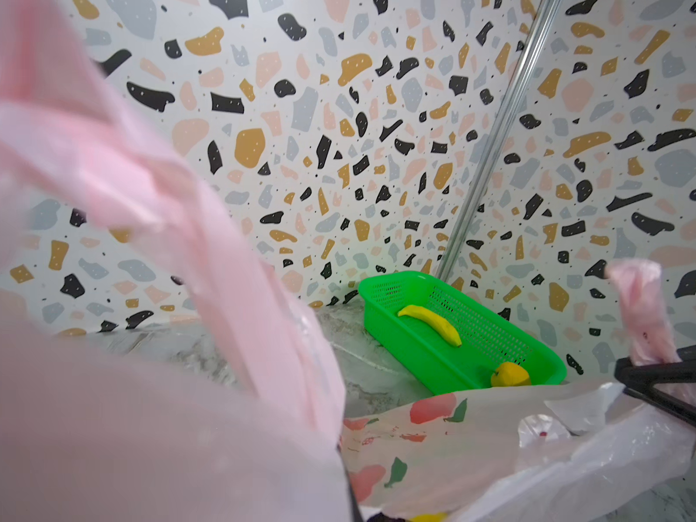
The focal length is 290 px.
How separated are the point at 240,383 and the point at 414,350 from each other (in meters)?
0.53

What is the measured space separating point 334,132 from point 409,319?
451 mm

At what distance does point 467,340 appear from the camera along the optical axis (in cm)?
72.9

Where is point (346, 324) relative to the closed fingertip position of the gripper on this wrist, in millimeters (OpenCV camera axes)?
(4, 86, 583)

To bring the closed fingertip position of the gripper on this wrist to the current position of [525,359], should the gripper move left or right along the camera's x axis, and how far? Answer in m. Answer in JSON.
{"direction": "right", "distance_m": 0.371}

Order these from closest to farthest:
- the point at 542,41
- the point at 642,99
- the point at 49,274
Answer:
the point at 49,274, the point at 642,99, the point at 542,41

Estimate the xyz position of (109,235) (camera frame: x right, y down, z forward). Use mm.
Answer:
(-380, -37, 428)

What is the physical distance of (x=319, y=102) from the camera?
1.760 feet

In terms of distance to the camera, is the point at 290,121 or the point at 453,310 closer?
the point at 290,121

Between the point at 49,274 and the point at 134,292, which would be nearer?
the point at 49,274

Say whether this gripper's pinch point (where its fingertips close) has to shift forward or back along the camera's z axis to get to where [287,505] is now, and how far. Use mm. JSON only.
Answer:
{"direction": "back", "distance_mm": 34}

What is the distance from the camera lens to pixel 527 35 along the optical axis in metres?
0.75

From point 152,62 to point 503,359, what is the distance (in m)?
0.81

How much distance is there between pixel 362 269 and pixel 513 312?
40.0 centimetres

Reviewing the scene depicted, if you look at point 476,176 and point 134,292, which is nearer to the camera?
point 134,292

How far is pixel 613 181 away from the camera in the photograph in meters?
0.65

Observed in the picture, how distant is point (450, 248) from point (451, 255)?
0.02 meters

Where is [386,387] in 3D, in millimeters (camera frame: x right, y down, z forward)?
(68, 220, 543)

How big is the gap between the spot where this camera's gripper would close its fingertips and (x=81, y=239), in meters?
0.52

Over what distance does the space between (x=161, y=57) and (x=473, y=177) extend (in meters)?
0.76

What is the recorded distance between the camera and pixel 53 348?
2.49 inches

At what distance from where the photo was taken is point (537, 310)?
753 millimetres

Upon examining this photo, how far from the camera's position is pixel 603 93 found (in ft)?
2.18

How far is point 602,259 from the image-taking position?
663mm

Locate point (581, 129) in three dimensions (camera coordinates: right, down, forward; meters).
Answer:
(0.490, -0.260, 0.689)

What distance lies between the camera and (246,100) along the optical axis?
46.8 cm

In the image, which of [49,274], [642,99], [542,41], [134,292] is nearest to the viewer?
[49,274]
